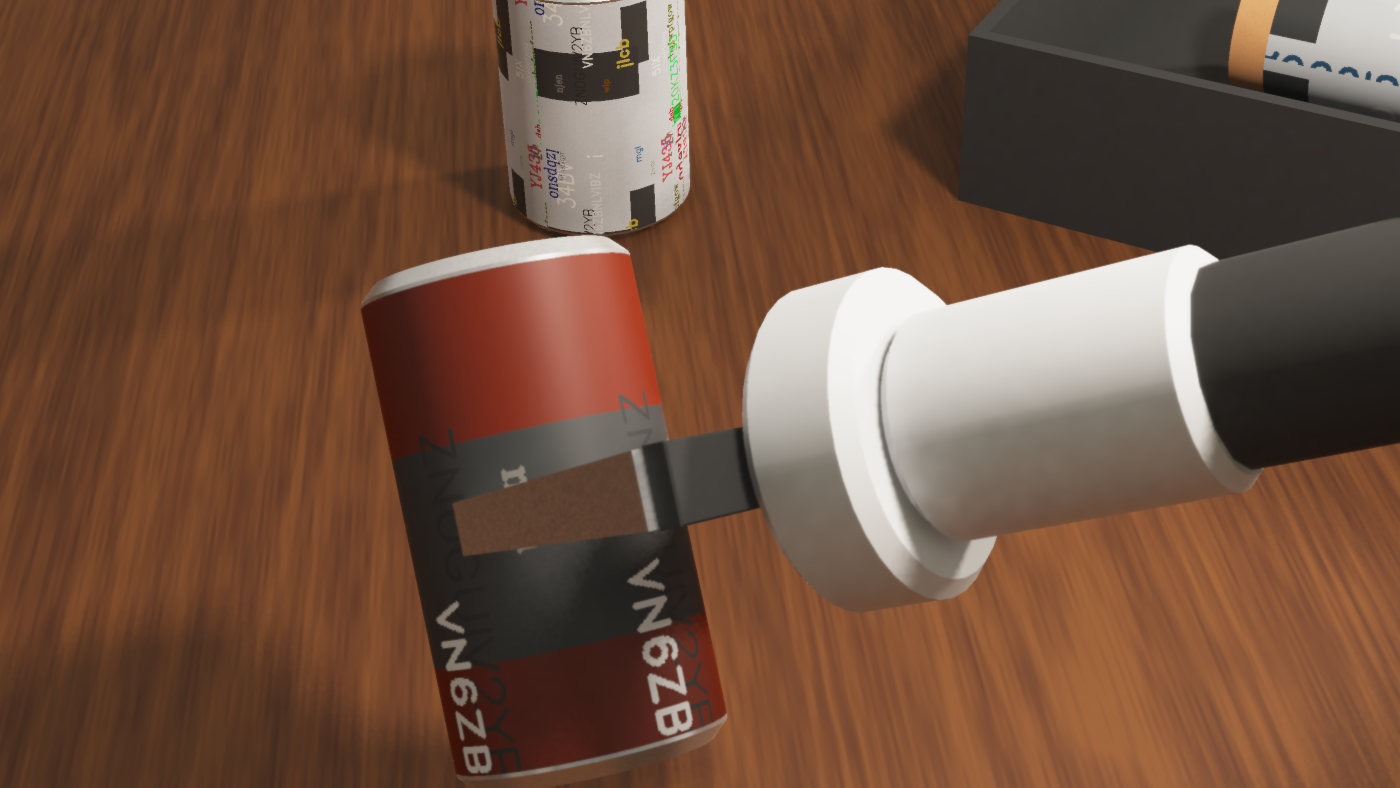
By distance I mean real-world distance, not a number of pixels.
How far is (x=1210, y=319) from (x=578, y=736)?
0.556 ft

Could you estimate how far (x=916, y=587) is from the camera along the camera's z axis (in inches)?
16.26

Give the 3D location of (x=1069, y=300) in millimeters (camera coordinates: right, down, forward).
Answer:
(72, -18, 390)

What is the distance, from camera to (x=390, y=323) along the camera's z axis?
1.521 ft

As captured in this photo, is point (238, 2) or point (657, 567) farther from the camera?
point (238, 2)

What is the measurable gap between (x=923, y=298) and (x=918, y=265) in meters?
0.357

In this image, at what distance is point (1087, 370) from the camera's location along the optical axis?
0.381 metres

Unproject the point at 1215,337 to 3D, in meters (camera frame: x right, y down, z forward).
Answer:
(0.095, -0.010, 0.371)

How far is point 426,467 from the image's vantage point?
461mm

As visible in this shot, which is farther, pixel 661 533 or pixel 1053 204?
pixel 1053 204

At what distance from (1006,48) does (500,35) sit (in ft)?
0.637

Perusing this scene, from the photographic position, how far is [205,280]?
0.791 m

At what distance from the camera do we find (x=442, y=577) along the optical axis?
0.461 meters

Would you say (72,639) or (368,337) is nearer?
(368,337)

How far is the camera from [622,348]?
467 millimetres

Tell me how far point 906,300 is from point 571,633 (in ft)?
0.347

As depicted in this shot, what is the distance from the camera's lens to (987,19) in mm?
790
